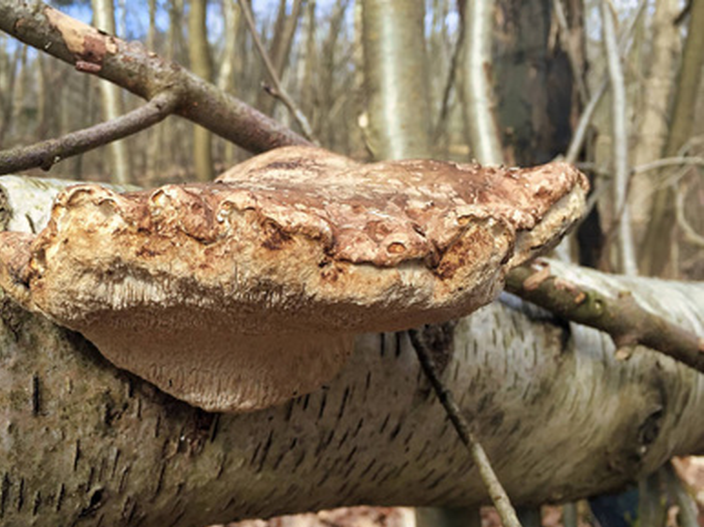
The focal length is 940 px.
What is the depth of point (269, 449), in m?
0.36
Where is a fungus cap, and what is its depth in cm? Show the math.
Pixel: (278, 263)
Endpoints: (20, 301), (579, 214)
Span in pixels = √((579 − 20)² + (301 − 214)²) = 566 px
Actual span ≈ 18.0 cm
Depth = focal length × actual span ÷ span in pixels = 940 × 18.0 ÷ 566 = 29.9 cm
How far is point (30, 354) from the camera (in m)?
0.33
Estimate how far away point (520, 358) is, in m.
0.41
